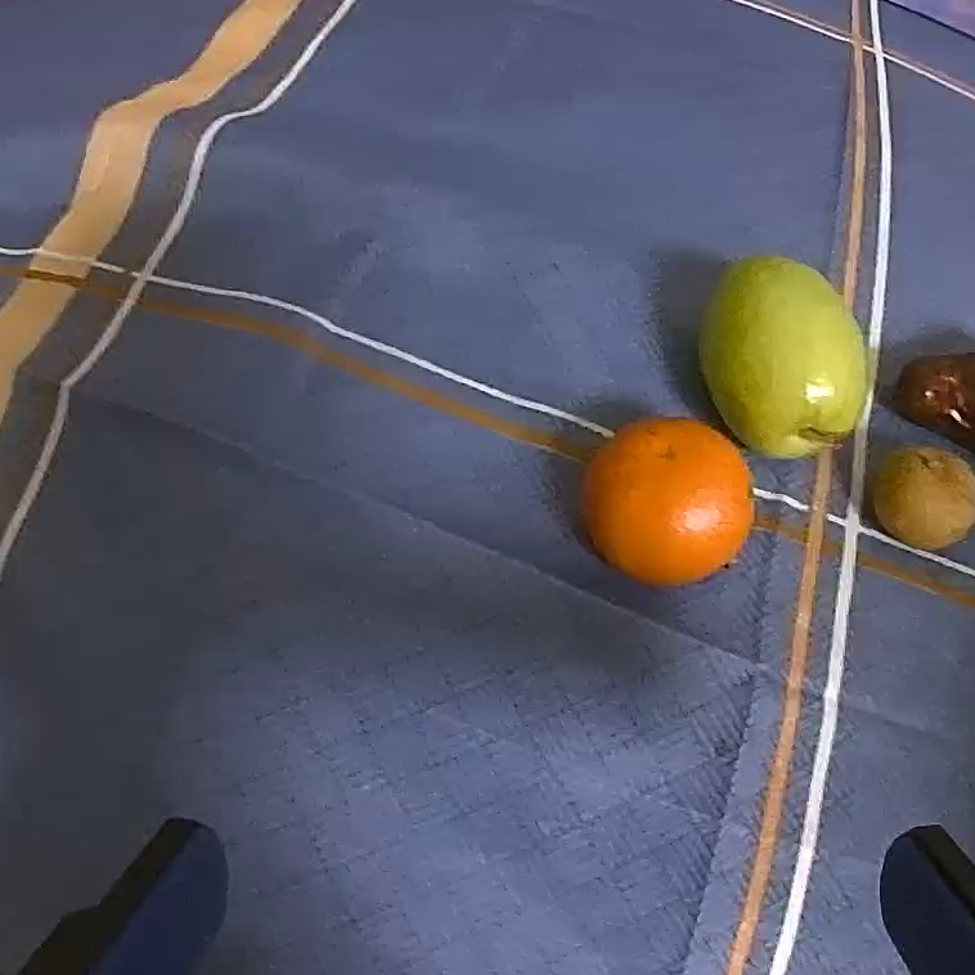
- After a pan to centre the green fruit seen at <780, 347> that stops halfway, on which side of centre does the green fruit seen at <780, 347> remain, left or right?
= right
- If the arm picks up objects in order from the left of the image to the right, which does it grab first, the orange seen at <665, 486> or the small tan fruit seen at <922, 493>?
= the orange
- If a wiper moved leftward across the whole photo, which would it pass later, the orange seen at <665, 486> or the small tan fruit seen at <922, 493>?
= the orange
